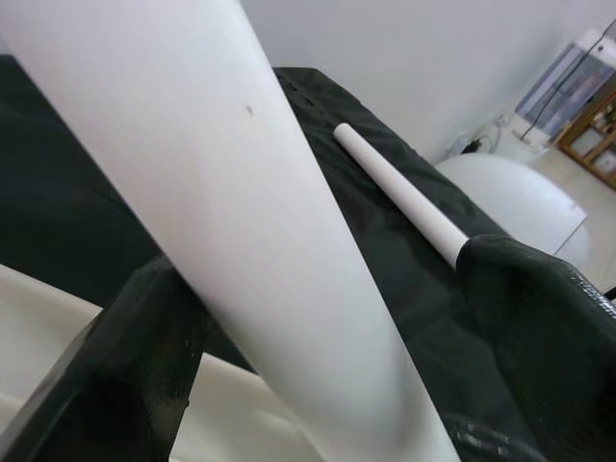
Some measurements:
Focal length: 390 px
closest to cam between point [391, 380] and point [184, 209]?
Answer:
Point [184, 209]
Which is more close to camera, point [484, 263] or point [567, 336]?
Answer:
Point [567, 336]
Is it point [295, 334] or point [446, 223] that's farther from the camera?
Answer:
Point [446, 223]
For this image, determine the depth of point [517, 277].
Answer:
75 mm
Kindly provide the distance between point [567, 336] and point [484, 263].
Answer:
25 mm
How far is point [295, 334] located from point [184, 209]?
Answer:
30 mm
